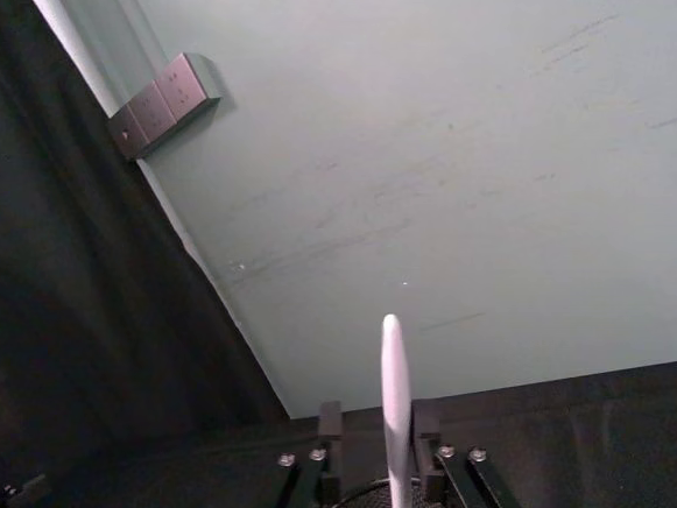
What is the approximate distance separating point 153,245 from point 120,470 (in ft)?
1.408

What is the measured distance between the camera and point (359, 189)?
78.8 centimetres

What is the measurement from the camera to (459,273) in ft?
2.507

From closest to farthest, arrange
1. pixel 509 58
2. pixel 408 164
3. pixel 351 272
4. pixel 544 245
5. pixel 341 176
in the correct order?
1. pixel 509 58
2. pixel 544 245
3. pixel 408 164
4. pixel 341 176
5. pixel 351 272

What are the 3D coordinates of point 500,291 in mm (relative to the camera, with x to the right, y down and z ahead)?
(265, 62, 746)

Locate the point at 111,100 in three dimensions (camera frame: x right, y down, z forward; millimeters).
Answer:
(-469, -317, 943)

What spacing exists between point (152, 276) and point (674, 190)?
91.8 centimetres

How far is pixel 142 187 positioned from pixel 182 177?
0.300ft

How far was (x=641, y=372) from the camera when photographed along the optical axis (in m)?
0.378

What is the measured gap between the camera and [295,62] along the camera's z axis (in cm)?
75.4

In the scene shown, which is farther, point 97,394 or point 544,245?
point 97,394

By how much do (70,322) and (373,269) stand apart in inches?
23.19

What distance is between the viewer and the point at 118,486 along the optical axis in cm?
67.5

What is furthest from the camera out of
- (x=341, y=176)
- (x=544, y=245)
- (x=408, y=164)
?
(x=341, y=176)

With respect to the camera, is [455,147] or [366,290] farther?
[366,290]

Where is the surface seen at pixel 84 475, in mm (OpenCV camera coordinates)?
(-437, 382, 794)

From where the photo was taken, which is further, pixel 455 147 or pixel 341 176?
pixel 341 176

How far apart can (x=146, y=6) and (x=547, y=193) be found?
77.2 centimetres

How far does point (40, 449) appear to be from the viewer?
2.729 feet

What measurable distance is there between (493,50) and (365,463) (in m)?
0.550

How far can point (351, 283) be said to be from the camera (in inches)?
34.10

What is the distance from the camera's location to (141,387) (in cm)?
93.7

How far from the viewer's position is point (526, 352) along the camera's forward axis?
30.08 inches
